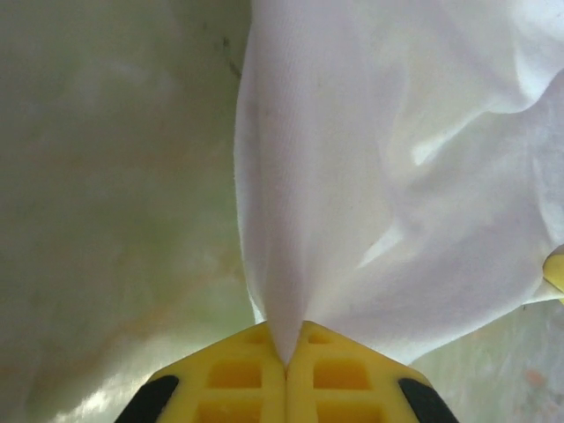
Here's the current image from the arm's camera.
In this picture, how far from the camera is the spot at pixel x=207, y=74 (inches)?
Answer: ~3.9 inches
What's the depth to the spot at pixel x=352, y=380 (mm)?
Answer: ~71 millimeters
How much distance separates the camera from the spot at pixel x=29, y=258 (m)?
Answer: ~0.078 meters
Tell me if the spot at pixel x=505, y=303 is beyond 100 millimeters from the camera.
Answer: yes
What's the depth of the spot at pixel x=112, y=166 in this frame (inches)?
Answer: ~3.4 inches
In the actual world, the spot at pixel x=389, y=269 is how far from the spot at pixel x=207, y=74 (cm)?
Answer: ~9.9 centimeters
